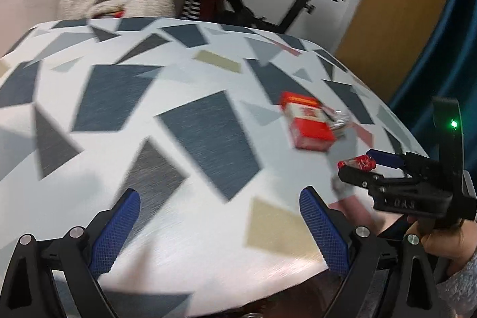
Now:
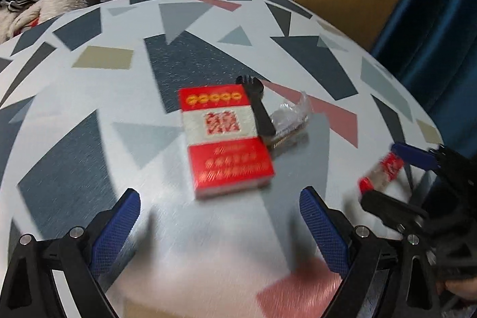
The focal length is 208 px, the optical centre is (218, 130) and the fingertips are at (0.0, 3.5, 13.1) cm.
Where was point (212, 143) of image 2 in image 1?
[306, 119]
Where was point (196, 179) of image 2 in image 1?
[301, 132]
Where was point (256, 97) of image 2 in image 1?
[321, 107]
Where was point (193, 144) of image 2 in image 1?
[298, 117]
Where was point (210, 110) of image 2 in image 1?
[302, 105]
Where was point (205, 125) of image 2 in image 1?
[302, 110]
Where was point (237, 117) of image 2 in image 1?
[315, 112]
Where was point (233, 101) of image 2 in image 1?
[312, 104]
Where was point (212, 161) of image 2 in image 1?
[307, 127]
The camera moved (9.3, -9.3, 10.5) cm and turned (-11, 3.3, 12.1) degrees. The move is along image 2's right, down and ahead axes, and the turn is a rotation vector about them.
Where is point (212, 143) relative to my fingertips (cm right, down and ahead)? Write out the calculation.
In image 1: (306, 119)
Lens distortion: small
Corrected for the turn = (306, 119) rotated by (11, -3.3, -12.1) degrees = (287, 62)
Disparity in y = 62 - 143 = -81 px
Pixels from centre = 62 - 130 = -68 px
Depth = (focal length * move down - pixels from centre * move ahead) / disparity = (208 * (-9.3) - (-68) * 10.5) / (-81) = (-1934.4 - (-714)) / (-81) = -1220.4 / (-81) = 15.1 cm
Right of the camera = (x - centre x) * depth / focal length = (212 - 218) * 15.1 / 208 = -0.4 cm
Down from the camera = (y - centre y) * depth / focal length = (143 - 130) * 15.1 / 208 = 0.9 cm
From the fingertips = (right, down, depth) - fingertips = (-0.4, 0.9, 15.1) - (0.0, 3.5, 13.1) = (-0.4, -2.6, 2.0) cm
If I closed now, would that point be between the fingertips? no
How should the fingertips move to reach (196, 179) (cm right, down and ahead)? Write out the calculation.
In image 1: (301, 132)
Lens distortion: small
Corrected for the turn = (301, 132) rotated by (11, -3.3, -12.1) degrees = (284, 76)
Disparity in y = 76 - 179 = -103 px
Pixels from centre = 76 - 130 = -54 px
Depth = (focal length * move down - pixels from centre * move ahead) / disparity = (208 * (-9.3) - (-54) * 10.5) / (-103) = (-1934.4 - (-567)) / (-103) = -1367.4 / (-103) = 13.3 cm
Right of the camera = (x - centre x) * depth / focal length = (196 - 218) * 13.3 / 208 = -1.4 cm
Down from the camera = (y - centre y) * depth / focal length = (179 - 130) * 13.3 / 208 = 3.1 cm
From the fingertips = (right, down, depth) - fingertips = (-1.4, 3.1, 13.3) - (0.0, 3.5, 13.1) = (-1.4, -0.4, 0.2) cm
If I closed now, would that point be between the fingertips? yes
